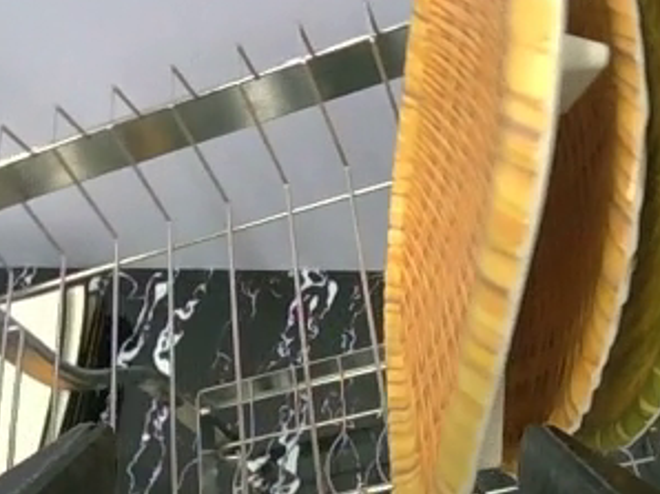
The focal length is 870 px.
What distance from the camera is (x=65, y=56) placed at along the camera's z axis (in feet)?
2.019

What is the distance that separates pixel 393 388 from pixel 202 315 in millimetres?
512

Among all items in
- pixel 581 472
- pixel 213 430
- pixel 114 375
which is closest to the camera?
pixel 581 472

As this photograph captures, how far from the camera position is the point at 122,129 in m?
0.416

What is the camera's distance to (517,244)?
16.3cm

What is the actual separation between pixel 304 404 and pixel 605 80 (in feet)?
1.781

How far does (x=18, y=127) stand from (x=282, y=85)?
0.374 meters

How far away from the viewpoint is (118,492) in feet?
2.394

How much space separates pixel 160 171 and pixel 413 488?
49.3cm

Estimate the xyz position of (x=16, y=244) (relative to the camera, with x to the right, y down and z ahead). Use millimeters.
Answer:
(-320, -2, 886)

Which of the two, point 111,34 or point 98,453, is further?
point 111,34

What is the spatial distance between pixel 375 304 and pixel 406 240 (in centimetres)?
39.7

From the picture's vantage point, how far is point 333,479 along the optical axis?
26.55 inches

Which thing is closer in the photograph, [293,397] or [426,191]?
[426,191]

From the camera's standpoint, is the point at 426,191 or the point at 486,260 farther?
the point at 426,191

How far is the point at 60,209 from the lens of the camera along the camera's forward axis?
0.808m

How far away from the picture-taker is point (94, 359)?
79.6 cm

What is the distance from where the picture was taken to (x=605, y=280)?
0.206 metres

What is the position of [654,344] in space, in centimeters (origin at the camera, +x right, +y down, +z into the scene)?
(8.2, 2.5, 21.9)

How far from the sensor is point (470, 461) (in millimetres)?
193

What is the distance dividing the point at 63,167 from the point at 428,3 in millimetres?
202

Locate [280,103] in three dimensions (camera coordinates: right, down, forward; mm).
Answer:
(-23, -66, 412)

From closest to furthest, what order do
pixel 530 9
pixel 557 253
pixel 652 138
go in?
1. pixel 530 9
2. pixel 652 138
3. pixel 557 253
